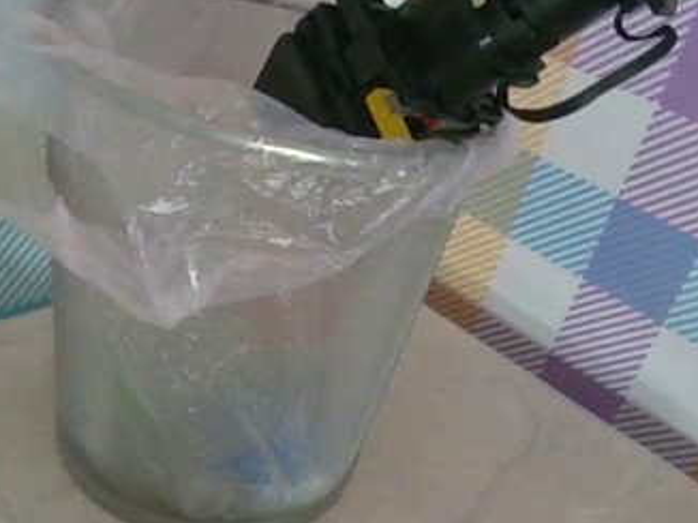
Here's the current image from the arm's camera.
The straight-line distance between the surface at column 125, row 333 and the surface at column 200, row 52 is 213 mm.
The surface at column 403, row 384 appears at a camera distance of 713 mm.
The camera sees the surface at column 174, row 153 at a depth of 357 mm.
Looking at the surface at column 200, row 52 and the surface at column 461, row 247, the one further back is the surface at column 461, row 247.
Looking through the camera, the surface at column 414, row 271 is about 453 mm away.
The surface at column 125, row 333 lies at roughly 447 mm from the camera.
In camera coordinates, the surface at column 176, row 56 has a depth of 557 mm.
